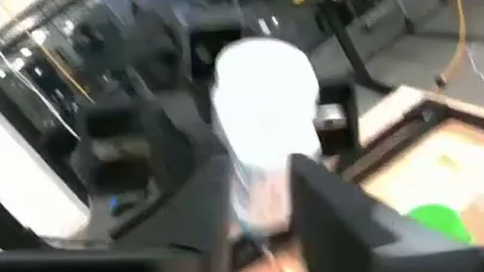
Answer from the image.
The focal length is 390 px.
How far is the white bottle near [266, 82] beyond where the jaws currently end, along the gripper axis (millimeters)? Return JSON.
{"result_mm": 57}
